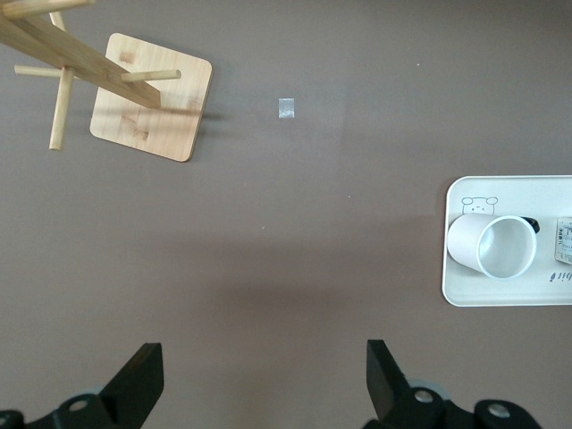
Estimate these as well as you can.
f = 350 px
Query: Does this frame include the cup? Format: JSON
Result: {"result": true}
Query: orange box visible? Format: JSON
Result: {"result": false}
